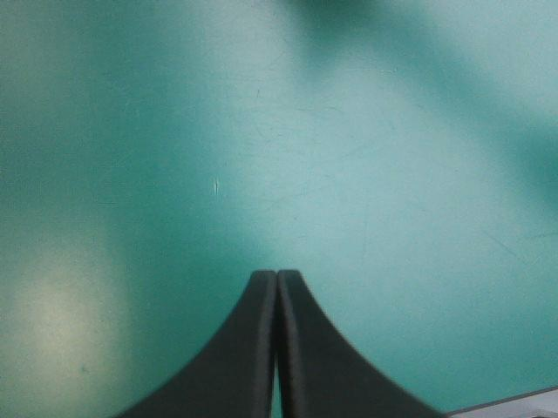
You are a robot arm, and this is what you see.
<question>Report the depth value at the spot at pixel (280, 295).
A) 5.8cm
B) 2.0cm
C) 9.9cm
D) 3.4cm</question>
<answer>C)</answer>
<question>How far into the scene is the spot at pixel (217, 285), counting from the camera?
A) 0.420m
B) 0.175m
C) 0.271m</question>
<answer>C)</answer>
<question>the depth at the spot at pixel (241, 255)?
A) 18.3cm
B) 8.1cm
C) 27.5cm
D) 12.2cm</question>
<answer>C)</answer>
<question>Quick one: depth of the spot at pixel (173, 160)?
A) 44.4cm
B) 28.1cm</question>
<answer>B)</answer>
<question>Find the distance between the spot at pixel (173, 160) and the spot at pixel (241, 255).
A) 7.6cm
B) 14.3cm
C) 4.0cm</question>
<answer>A)</answer>
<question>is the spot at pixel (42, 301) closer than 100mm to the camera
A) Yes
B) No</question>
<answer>B)</answer>
